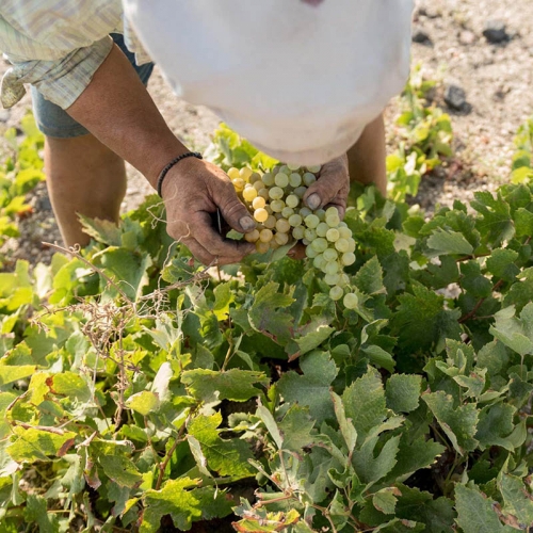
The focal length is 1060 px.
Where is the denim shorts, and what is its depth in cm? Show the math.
Location: (61, 117)
Edge pixels: (38, 128), (152, 63)
Span in the image = sqrt((152 - 38)**2 + (128 - 63)**2) = 131 px
Real span ~ 20.5 cm
Distance from the camera = focal length * real span / span in the image = 1060 * 20.5 / 131 = 165.9 cm
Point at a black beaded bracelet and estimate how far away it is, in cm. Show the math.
Location: (172, 164)
Edge pixels: (157, 186), (198, 151)
Span in the image = sqrt((198 - 157)**2 + (186 - 151)**2) = 54 px
Real span ~ 7.3 cm
Distance from the camera = focal length * real span / span in the image = 1060 * 7.3 / 54 = 143.3 cm
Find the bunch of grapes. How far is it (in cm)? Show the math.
Location: (297, 222)
Edge pixels: (245, 167), (357, 302)
Span in the image = sqrt((357 - 245)**2 + (302 - 167)**2) = 175 px
Real span ~ 22.6 cm
Distance from the camera = focal length * real span / span in the image = 1060 * 22.6 / 175 = 136.9 cm
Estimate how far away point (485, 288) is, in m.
1.455
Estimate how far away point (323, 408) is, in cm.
132.0
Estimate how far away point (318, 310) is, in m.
1.419
